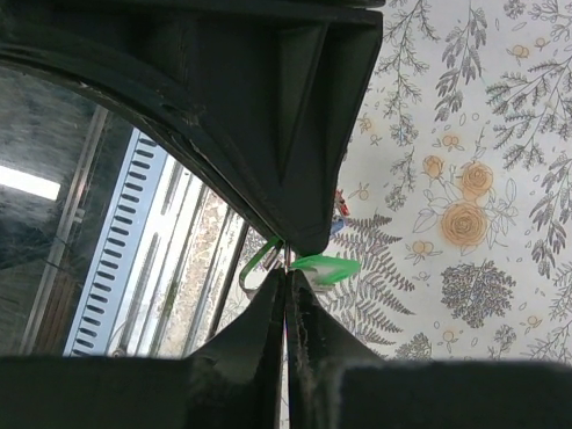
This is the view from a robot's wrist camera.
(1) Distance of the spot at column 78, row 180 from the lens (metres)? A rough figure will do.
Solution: 0.44
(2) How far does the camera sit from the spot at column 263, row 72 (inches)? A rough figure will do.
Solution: 5
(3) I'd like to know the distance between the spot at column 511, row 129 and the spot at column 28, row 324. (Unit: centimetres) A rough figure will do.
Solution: 48
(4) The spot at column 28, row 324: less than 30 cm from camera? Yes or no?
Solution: No.
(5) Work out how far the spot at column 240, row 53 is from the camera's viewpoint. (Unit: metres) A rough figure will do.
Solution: 0.11
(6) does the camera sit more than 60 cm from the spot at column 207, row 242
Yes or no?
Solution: No.
